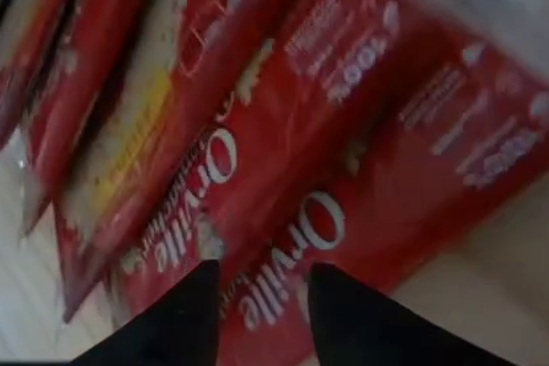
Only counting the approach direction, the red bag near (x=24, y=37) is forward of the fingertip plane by 9.7 cm.
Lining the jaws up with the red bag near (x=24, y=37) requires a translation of 9.9 cm left and 6.1 cm up.
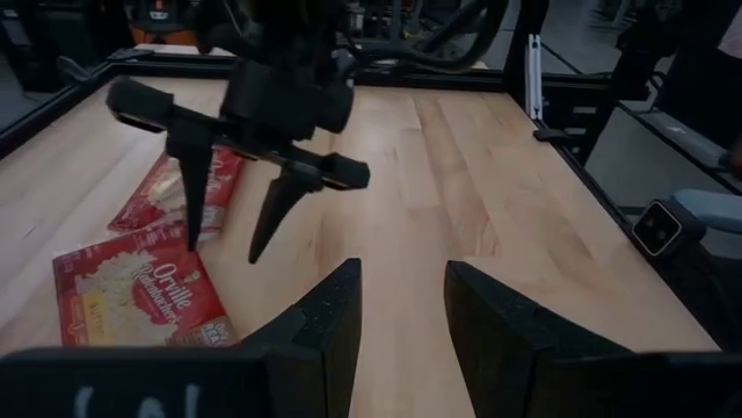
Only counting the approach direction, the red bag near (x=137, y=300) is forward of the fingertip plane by 15.7 cm.
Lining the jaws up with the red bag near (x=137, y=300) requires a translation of 19.8 cm left and 11.1 cm down.
